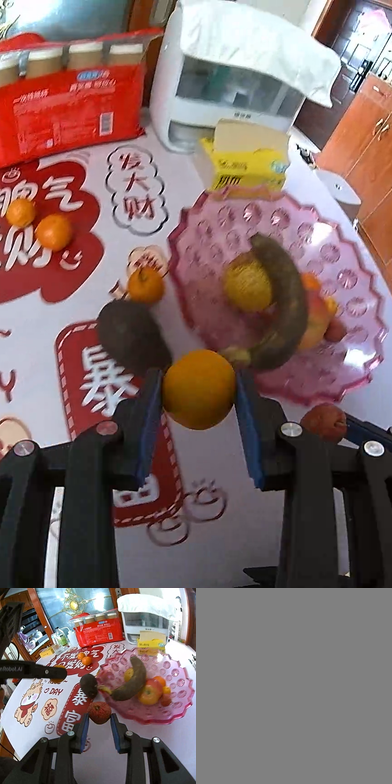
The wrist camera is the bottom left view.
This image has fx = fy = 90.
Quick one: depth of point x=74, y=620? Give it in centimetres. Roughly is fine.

The range from the camera to point x=74, y=620 is 45cm.

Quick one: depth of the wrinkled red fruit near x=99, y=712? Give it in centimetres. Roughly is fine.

The range from the camera to the wrinkled red fruit near x=99, y=712 is 11cm.

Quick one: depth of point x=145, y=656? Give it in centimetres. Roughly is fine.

The range from the camera to point x=145, y=656 is 29cm.

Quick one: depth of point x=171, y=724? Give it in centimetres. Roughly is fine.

The range from the camera to point x=171, y=724 is 17cm.

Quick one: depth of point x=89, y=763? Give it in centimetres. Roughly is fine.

The range from the camera to point x=89, y=763 is 16cm.

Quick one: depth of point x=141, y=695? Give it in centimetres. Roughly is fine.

The range from the camera to point x=141, y=695 is 20cm.

